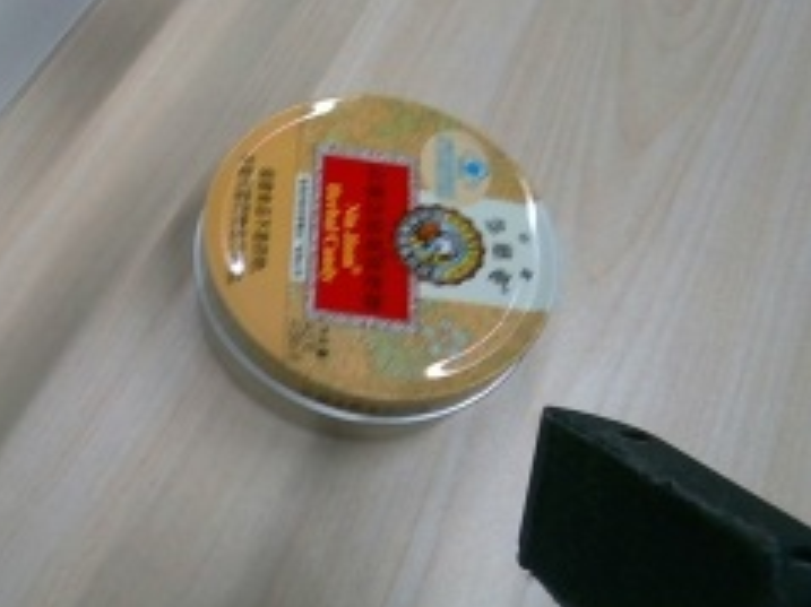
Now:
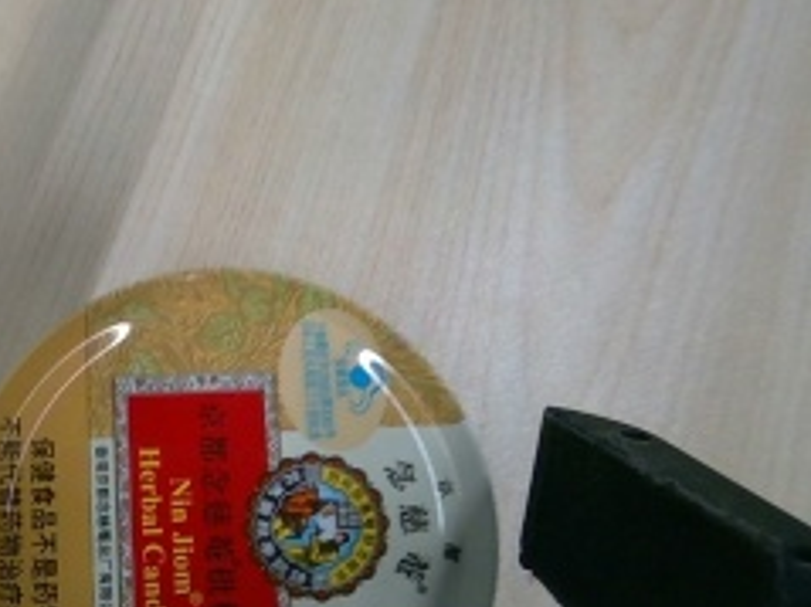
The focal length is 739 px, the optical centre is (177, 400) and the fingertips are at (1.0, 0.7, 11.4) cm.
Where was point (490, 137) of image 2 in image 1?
[564, 93]
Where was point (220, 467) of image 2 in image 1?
[378, 202]
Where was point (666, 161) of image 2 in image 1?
[688, 127]
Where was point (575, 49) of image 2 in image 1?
[626, 54]
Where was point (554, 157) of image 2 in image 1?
[609, 112]
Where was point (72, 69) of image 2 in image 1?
[282, 13]
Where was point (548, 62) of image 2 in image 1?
[607, 59]
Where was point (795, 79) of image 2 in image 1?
[785, 93]
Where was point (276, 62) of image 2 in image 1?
[420, 30]
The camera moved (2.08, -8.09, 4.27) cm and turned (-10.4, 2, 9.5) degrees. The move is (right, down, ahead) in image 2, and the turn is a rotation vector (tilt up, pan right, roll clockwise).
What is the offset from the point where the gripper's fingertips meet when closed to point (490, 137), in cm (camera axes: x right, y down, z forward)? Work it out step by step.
Match in image 1: (564, 93)
Lens distortion: small
With the camera's turn undone = (564, 93) rotated by (10.4, -2, -9.5) degrees = (499, -138)
Shift in y = -138 - 137 = -275 px
Pixels from centre = -138 - 400 = -538 px
Depth = (focal length * move down - pixels from centre * move ahead) / shift = (739 * (-8.09) - (-538) * 4.27) / (-275) = (-5978.51 - (-2297.26)) / (-275) = -3681.25 / (-275) = 13.4 cm
Right of the camera = (x - centre x) * depth / focal length = (490 - 177) * 13.4 / 739 = 5.7 cm
Down from the camera = (y - centre y) * depth / focal length = (137 - 400) * 13.4 / 739 = -4.8 cm
Offset = (right, down, depth) - fingertips = (5.7, -4.8, 13.4) - (1.0, 0.7, 11.4) = (4.7, -5.5, 2.0) cm
If I closed now, would that point be between the fingertips? no
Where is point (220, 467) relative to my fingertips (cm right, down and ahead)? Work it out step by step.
Match in image 1: (378, 202)
Lens distortion: small
With the camera's turn undone = (378, 202) rotated by (10.4, -2, -9.5) degrees = (315, 21)
Shift in y = 21 - 467 = -446 px
Pixels from centre = 21 - 400 = -379 px
Depth = (focal length * move down - pixels from centre * move ahead) / shift = (739 * (-8.09) - (-379) * 4.27) / (-446) = (-5978.51 - (-1618.33)) / (-446) = -4360.18 / (-446) = 9.8 cm
Right of the camera = (x - centre x) * depth / focal length = (220 - 177) * 9.8 / 739 = 0.6 cm
Down from the camera = (y - centre y) * depth / focal length = (467 - 400) * 9.8 / 739 = 0.9 cm
Offset = (right, down, depth) - fingertips = (0.6, 0.9, 9.8) - (1.0, 0.7, 11.4) = (-0.4, 0.2, -1.6) cm
If I closed now, would that point be between the fingertips? yes
